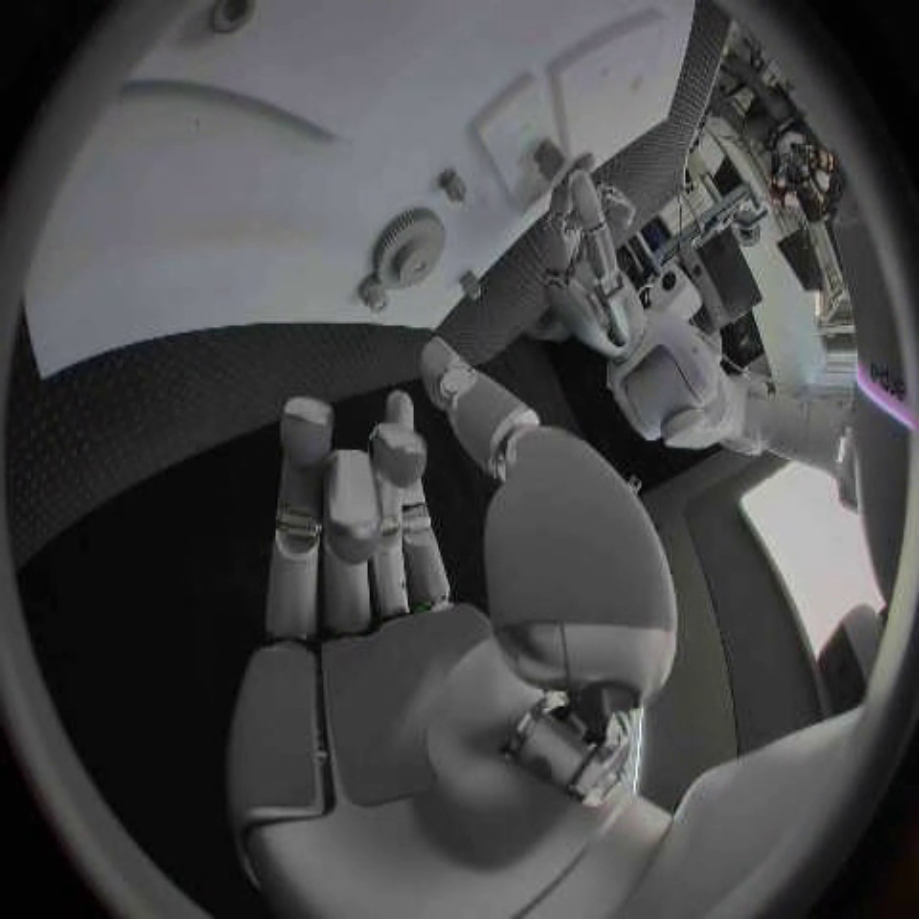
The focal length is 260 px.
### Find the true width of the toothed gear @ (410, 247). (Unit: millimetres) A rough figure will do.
57 millimetres

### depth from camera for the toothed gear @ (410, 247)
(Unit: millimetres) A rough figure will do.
156 millimetres

